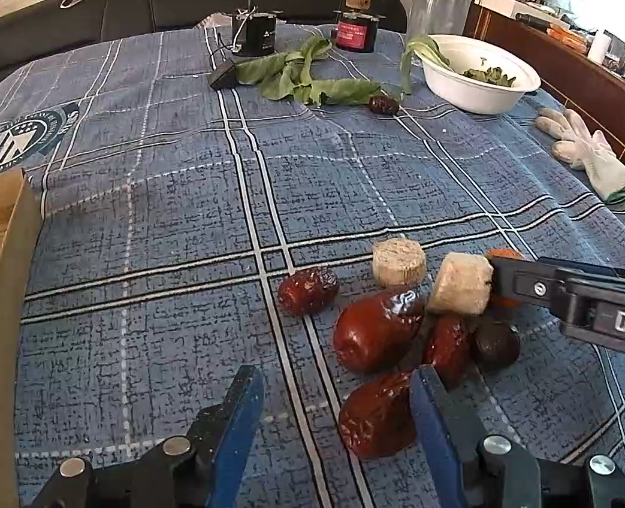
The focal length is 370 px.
1. Tell me how far into the scene the spot at pixel (78, 243) sits, measured from the camera. No need to be exact. Write numbers in words.
one hundred eighty-six millimetres
2. What depth does the camera see the spot at pixel (506, 160) at? No need to be exact. Write numbers in words.
two hundred seventy-nine millimetres
3. What's the camera's distance to the spot at pixel (356, 268)? No need to be exact. Write numbers in words.
one hundred eighty-nine millimetres
